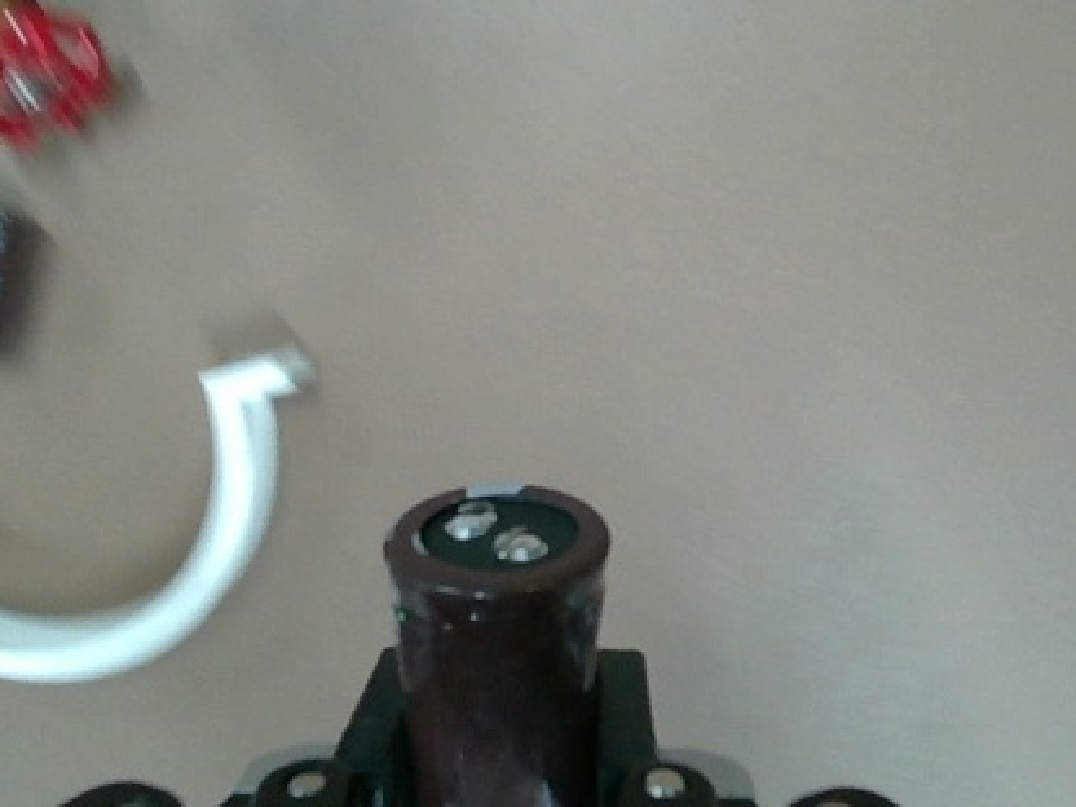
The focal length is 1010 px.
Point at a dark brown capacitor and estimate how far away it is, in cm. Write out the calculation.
Location: (492, 725)
Edges: (407, 725), (596, 725)
Span in the image = 596 - 407 = 189 px
Actual span: about 2.6 cm
Depth = focal length * actual span / span in the image = 1010 * 2.6 / 189 = 13.9 cm
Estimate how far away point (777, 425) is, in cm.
34.2
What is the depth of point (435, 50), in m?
0.32
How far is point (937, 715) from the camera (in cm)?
36.2
